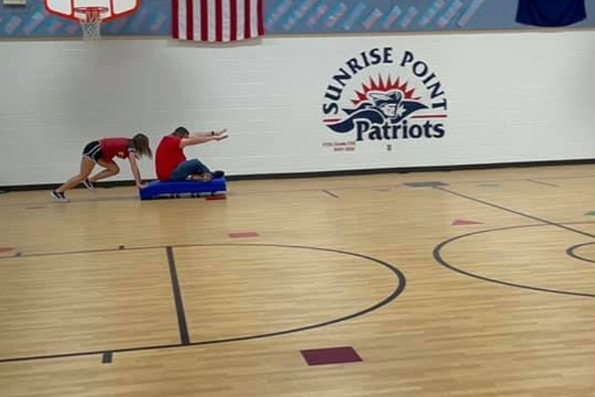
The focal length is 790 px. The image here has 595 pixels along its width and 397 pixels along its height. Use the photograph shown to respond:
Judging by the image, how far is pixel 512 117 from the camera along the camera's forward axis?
13942mm

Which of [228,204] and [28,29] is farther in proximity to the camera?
[28,29]

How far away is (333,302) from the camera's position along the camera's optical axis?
4996 millimetres

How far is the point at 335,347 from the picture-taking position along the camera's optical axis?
4025 millimetres

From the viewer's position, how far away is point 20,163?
41.2 ft

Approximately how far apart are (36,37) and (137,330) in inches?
362

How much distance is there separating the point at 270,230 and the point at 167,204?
2838mm

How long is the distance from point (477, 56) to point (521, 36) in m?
0.90

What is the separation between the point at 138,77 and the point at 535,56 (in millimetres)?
6910

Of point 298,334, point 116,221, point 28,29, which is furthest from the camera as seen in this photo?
point 28,29

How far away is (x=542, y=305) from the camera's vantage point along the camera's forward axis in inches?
187

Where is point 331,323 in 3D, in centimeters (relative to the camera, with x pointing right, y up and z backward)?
(19, -71, -448)

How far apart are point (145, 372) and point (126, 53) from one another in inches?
385

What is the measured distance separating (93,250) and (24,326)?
2585 millimetres

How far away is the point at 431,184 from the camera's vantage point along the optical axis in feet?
39.0

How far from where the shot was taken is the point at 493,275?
5.62 meters

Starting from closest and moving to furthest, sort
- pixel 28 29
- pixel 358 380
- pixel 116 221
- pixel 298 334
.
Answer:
pixel 358 380
pixel 298 334
pixel 116 221
pixel 28 29

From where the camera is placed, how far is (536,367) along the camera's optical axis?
3612 mm

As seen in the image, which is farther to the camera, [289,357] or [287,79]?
[287,79]

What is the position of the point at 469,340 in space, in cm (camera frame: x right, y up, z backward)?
(89, -74, -408)

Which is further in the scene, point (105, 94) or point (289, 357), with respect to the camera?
point (105, 94)

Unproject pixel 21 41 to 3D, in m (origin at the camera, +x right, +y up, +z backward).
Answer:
(-4.39, 2.49, -12.39)

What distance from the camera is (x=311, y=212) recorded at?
920 centimetres
